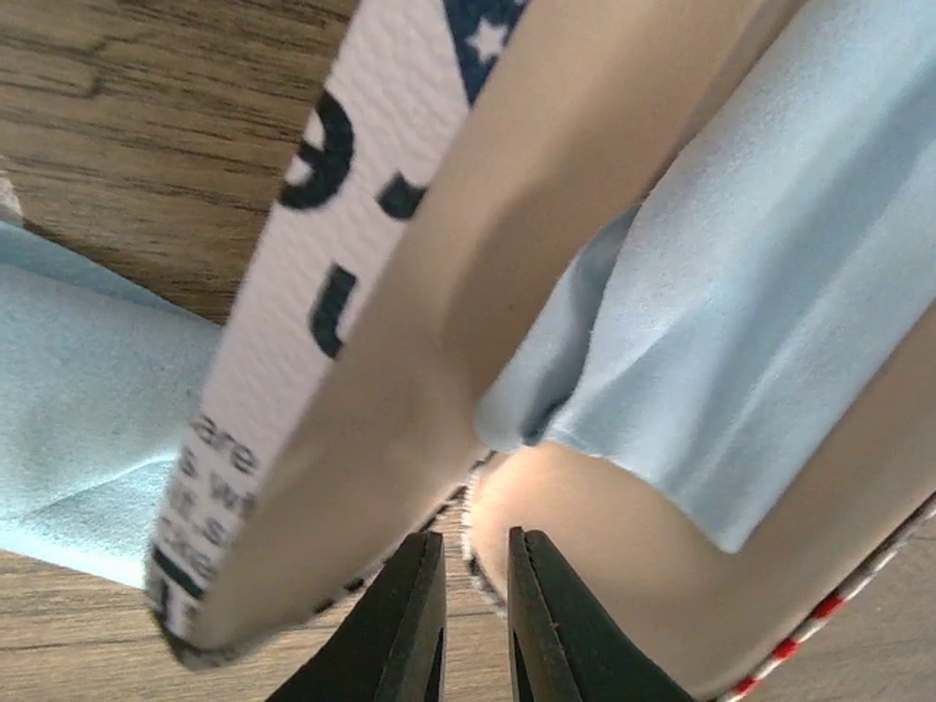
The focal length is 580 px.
### camera image wise should i go up or down to be aiming at the light blue cloth located at (106, 361)
up

### Does the light blue cloth located at (106, 361) sit on the left-hand side of the gripper in this picture?
Yes.

### How far does the light blue cloth located at (106, 361) lie from the point of view of this shot, in mm?
85

